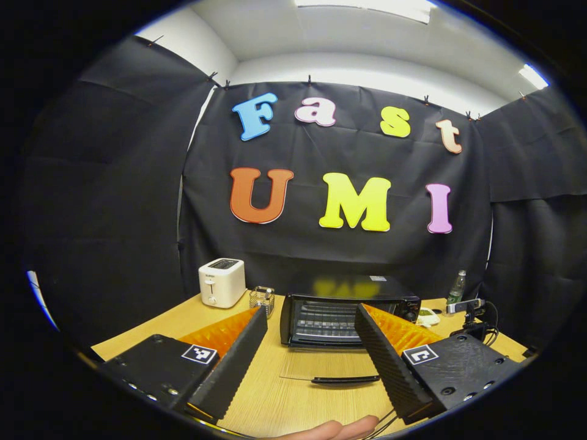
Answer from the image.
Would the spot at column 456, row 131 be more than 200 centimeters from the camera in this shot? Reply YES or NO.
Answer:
NO
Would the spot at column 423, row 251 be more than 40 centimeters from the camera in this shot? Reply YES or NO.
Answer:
YES
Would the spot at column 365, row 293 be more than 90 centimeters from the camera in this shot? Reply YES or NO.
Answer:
NO
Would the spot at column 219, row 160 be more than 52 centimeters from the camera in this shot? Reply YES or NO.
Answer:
YES
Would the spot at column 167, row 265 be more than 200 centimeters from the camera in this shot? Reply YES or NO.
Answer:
NO
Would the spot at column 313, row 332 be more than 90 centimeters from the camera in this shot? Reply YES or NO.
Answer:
NO
